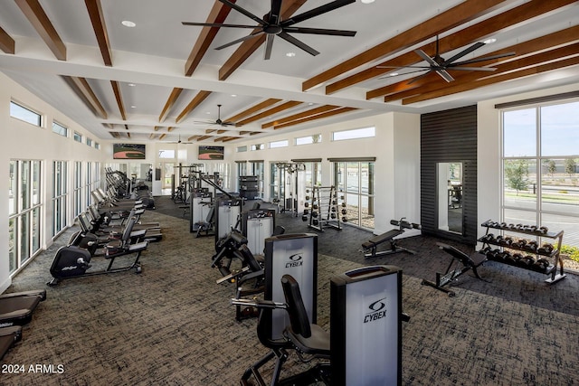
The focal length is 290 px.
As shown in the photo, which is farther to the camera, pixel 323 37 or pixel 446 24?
pixel 323 37

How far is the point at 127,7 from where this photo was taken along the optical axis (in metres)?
3.13

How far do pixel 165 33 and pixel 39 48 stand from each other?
5.48ft

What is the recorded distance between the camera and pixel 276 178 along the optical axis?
46.8 ft

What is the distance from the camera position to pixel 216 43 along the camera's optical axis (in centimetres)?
408

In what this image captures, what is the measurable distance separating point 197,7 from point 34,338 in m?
3.86

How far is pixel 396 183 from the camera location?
7543 millimetres

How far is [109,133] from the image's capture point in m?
12.6

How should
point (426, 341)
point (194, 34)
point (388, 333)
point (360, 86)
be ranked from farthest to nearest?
point (360, 86) → point (194, 34) → point (426, 341) → point (388, 333)

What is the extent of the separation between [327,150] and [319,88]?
422 centimetres

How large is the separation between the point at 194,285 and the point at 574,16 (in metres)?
5.85

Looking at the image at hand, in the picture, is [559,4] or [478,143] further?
[478,143]

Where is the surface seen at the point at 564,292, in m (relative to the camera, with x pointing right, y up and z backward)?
(4.01, -1.45, -4.29)

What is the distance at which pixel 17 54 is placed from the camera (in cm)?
372

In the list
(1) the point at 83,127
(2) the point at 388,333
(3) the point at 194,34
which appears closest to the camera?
(2) the point at 388,333

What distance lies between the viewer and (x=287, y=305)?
2.00 meters

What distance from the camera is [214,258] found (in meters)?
5.25

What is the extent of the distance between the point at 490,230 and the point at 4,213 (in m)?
8.56

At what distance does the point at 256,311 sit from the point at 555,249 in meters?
5.03

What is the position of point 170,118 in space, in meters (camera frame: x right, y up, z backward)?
(-4.03, 2.51, -9.98)

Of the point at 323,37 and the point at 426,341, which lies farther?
the point at 323,37

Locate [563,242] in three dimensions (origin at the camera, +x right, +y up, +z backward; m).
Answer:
(5.18, -0.94, -5.57)

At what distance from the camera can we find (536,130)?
5488mm
